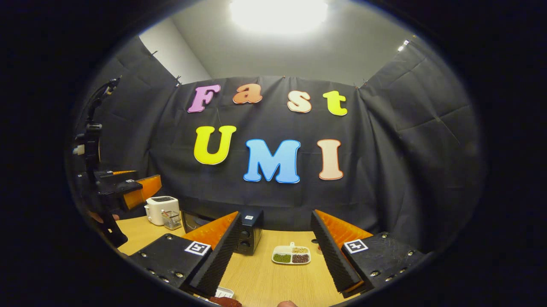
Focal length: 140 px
1. The surface at (262, 73) is how far from the camera? Report lengths in centimeters.
228.3
2. how far away is the surface at (373, 99) from the camera in this shot
Report lengths in centimeters.
92.9
3. distance from camera to the surface at (281, 218)? Report lengths in centimeters.
74.4
